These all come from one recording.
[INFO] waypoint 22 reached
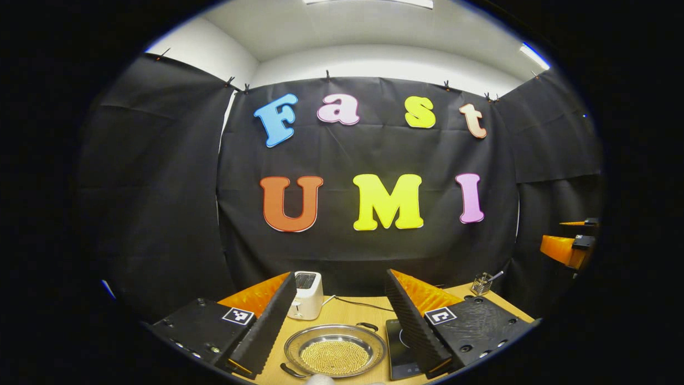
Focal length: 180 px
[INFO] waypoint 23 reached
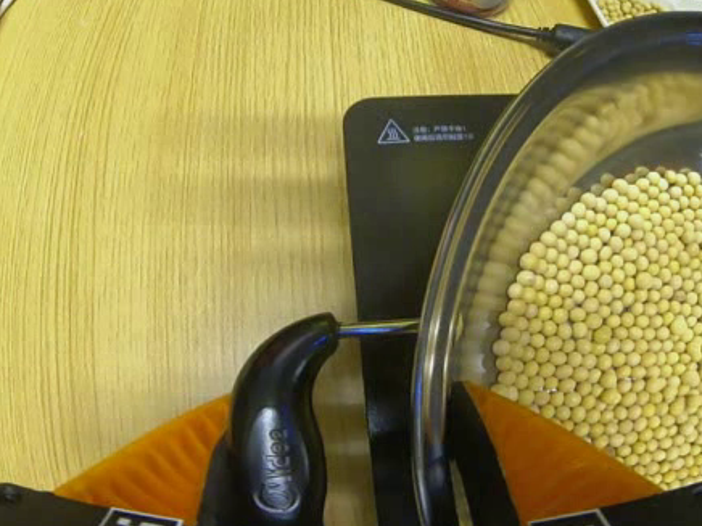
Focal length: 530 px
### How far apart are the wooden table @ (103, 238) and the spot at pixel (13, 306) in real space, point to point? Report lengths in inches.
2.6

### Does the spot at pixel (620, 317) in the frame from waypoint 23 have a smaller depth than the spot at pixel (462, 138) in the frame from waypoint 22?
yes

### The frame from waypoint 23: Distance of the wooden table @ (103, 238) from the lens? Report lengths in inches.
9.3

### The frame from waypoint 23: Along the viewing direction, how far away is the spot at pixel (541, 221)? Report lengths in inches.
7.4

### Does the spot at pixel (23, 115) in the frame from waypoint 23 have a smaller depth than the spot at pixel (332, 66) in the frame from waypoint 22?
yes

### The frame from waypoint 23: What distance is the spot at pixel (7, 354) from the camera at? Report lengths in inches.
8.7

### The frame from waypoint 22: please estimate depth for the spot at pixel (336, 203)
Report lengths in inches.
29.6

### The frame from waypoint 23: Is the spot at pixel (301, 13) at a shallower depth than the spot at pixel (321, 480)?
no

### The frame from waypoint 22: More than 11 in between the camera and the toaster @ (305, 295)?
yes

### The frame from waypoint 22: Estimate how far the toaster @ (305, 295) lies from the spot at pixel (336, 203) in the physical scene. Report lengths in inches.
17.2

